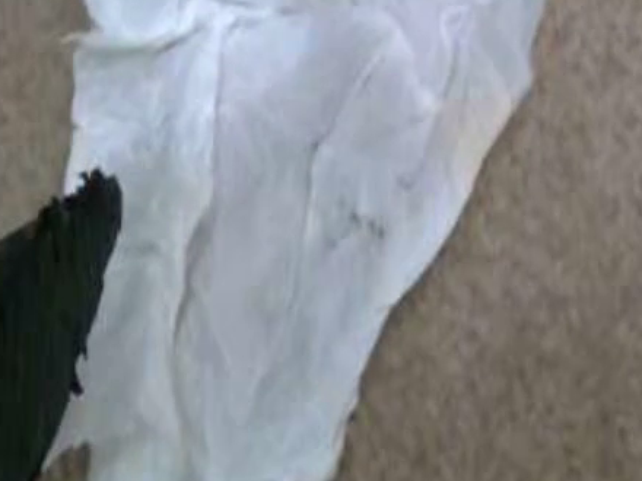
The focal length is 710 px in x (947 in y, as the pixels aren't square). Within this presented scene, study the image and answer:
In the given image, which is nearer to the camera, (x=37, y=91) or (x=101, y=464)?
(x=101, y=464)

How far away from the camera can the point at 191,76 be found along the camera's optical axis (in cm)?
15.0

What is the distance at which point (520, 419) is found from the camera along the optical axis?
0.13m

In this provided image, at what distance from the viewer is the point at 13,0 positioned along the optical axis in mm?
174

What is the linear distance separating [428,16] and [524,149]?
0.095ft

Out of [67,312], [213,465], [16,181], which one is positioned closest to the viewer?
[67,312]

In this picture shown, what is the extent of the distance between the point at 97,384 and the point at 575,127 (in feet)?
0.34

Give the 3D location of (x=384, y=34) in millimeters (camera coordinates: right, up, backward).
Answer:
(14, 33, -148)

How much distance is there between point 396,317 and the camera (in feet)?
0.45

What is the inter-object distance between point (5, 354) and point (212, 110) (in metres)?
0.07

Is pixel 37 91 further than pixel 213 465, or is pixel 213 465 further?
pixel 37 91

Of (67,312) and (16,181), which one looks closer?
(67,312)

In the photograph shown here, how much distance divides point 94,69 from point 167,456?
6.4 cm

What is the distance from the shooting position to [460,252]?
0.14 m

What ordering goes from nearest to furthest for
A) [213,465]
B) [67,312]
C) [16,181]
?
[67,312], [213,465], [16,181]

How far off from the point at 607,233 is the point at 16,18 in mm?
140

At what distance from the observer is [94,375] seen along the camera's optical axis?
0.13 m

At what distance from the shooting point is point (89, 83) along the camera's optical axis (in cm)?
15.2

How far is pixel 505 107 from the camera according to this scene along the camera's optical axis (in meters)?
0.14

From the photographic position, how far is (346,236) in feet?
0.46

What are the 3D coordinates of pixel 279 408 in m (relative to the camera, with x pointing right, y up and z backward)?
(-0.007, -0.023, -0.131)

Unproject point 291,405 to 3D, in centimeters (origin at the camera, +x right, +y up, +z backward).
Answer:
(-0.5, -2.3, -13.1)

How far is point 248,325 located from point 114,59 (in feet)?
0.18
